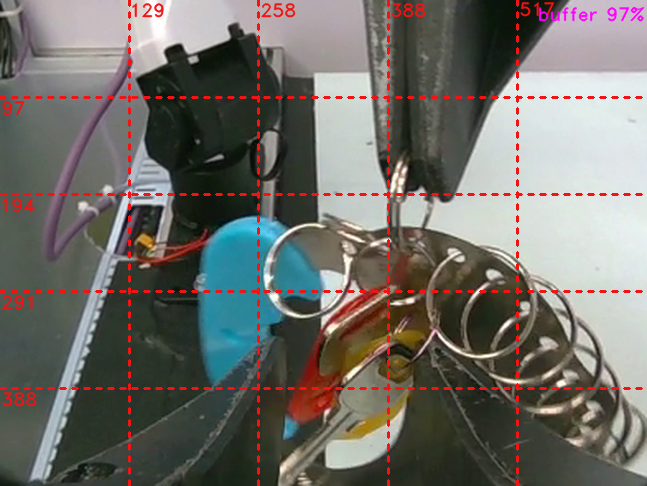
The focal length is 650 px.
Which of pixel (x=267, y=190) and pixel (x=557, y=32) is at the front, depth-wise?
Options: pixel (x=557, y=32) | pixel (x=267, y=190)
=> pixel (x=267, y=190)
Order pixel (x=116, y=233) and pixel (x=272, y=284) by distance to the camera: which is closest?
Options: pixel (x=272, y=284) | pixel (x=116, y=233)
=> pixel (x=272, y=284)
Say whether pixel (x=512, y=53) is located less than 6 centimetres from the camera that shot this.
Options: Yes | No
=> No
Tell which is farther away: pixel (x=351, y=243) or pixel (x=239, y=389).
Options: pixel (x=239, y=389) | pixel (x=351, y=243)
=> pixel (x=351, y=243)
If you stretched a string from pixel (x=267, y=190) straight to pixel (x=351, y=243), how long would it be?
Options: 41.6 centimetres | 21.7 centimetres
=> 41.6 centimetres
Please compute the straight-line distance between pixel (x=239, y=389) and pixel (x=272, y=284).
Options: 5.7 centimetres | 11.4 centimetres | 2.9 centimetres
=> 5.7 centimetres
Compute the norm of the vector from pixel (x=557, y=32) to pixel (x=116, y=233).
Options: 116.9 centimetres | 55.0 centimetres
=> 55.0 centimetres
